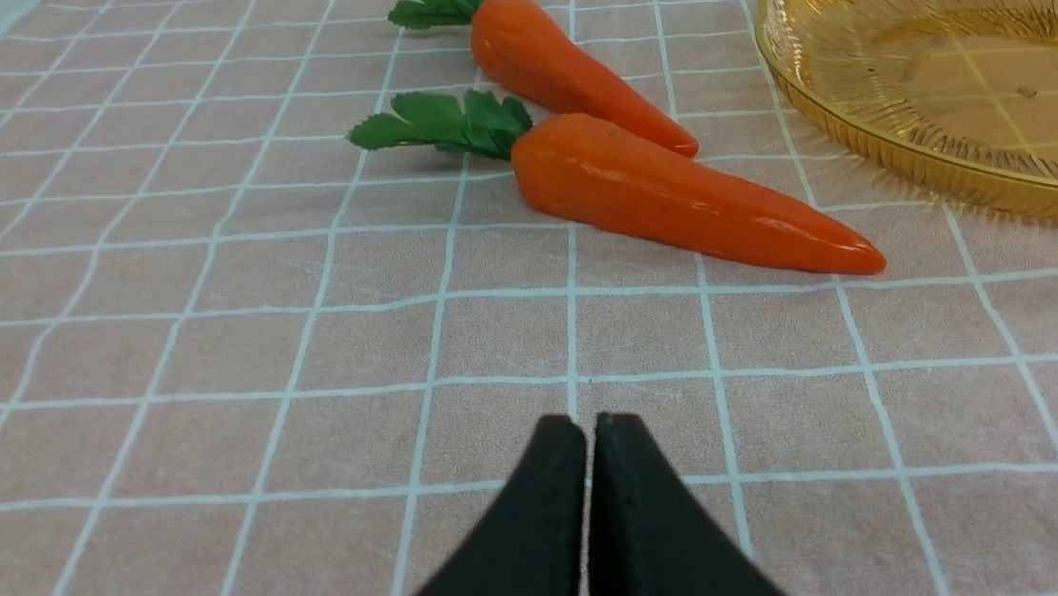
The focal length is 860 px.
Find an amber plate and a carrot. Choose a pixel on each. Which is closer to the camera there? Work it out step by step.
Amber plate: at (966, 28), depth ≈ 44.2 cm
Carrot: at (596, 176), depth ≈ 32.6 cm
Compare the depths: 32.6 < 44.2
Closer: carrot
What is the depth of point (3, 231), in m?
0.370
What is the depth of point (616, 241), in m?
0.338
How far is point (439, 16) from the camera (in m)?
0.473
